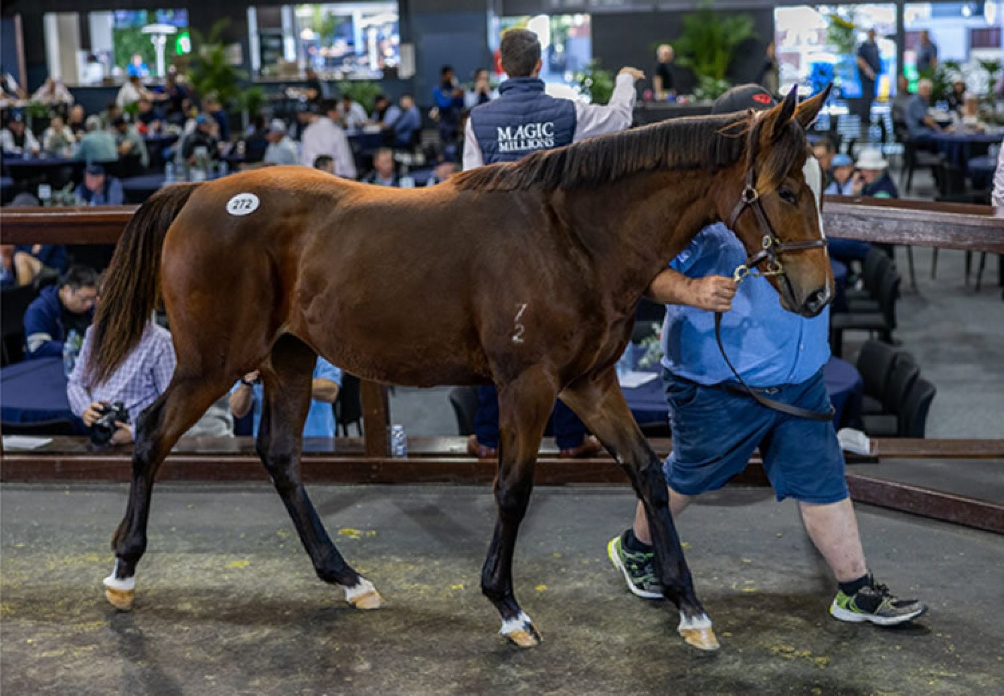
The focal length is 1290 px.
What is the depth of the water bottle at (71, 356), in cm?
595.7
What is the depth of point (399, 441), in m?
5.016
